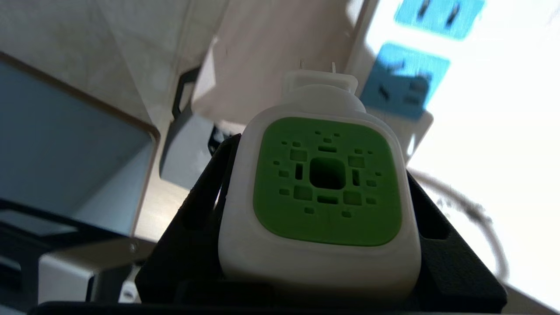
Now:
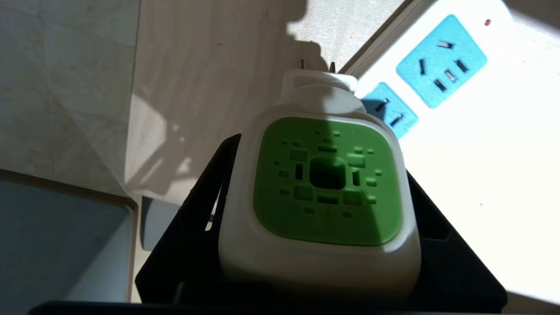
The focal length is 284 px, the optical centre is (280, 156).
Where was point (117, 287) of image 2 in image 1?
[127, 208]
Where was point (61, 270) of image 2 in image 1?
[83, 178]
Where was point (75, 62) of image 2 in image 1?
out of view
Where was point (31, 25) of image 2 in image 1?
out of view
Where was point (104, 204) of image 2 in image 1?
[129, 126]
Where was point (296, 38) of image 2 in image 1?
out of view
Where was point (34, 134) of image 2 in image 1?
[73, 41]
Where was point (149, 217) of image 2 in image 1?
[172, 148]
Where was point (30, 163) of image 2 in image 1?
[66, 70]
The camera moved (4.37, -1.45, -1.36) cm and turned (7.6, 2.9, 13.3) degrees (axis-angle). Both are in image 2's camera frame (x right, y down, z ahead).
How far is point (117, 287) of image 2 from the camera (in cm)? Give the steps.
In image 1: (127, 208)
Lens distortion: small
Without the rotation = (127, 208) rotated by (-7.6, -2.9, -13.3) degrees = (123, 289)
Disparity in x = 123 - 117 = 6 px, too small to triangulate
Estimated depth ≈ 117.5 cm
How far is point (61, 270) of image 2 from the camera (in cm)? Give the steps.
In image 1: (83, 178)
Lens distortion: small
Without the rotation = (83, 178) rotated by (-7.6, -2.9, -13.3) degrees = (70, 268)
Disparity in x = 70 - 61 = 9 px, too small to triangulate
Estimated depth ≈ 91.4 cm
